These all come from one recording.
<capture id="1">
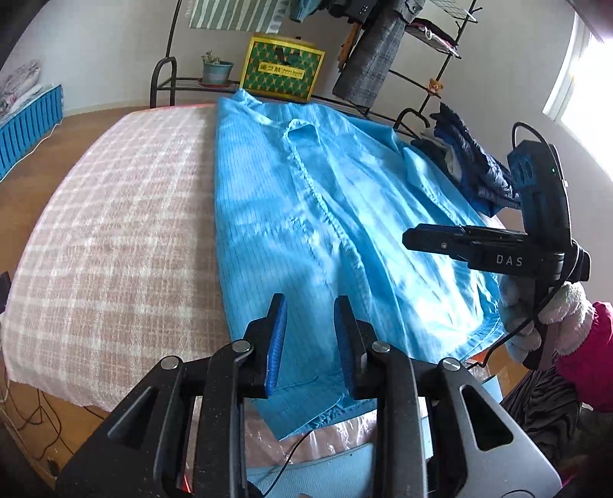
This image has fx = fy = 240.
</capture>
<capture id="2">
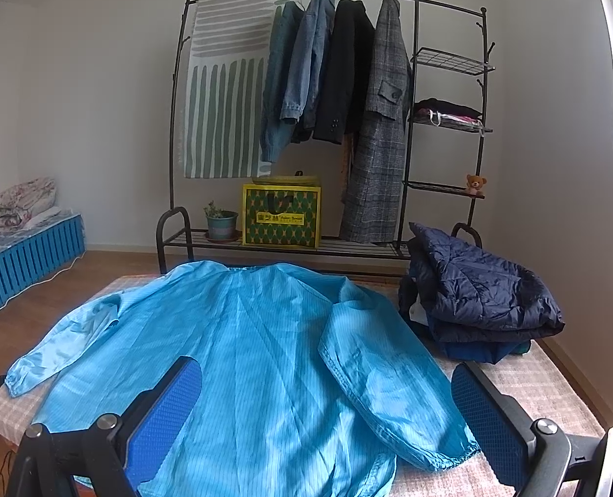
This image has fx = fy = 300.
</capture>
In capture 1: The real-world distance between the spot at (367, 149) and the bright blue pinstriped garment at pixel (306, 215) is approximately 32.6 cm.
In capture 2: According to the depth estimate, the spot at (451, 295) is 47.3 cm from the camera.
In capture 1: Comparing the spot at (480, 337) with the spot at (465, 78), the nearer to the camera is the spot at (480, 337).
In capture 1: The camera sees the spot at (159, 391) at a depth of 5.0 cm.
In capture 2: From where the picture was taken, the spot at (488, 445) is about 7.0 cm away.
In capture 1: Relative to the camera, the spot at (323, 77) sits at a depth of 115.1 cm.
